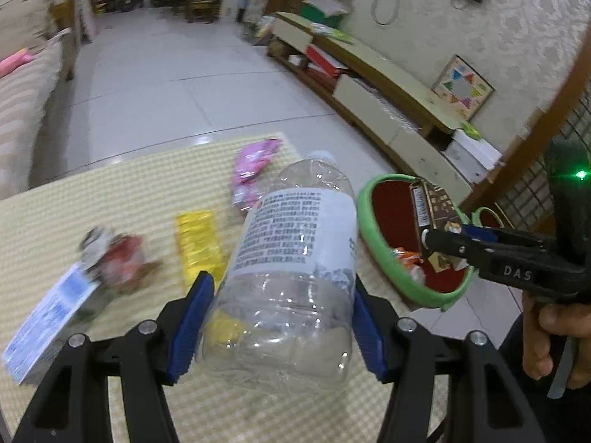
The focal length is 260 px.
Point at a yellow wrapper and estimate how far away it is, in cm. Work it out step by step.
Position in the image: (196, 236)
Edge pixels: (180, 254), (220, 247)
Size in pixels = √((220 - 180)² + (254 - 247)²) = 41 px
Actual size ≈ 3.7 cm
Distance from the camera = focal length · actual size / size in pixels = 260 · 3.7 / 41 = 23.5 cm
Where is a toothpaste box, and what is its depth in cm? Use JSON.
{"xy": [70, 305], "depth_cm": 16.9}
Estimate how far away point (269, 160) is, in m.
0.37
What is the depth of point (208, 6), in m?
2.21
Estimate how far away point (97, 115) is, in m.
1.04
